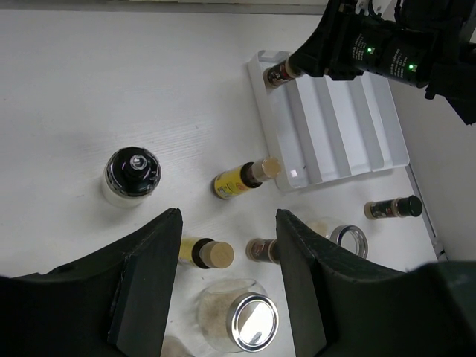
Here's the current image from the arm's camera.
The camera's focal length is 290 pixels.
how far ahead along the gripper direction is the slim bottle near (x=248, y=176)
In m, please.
0.162 m
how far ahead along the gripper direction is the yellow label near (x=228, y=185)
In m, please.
0.184 m
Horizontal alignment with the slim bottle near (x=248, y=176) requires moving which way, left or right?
Right
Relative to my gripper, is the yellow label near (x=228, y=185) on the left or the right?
Left
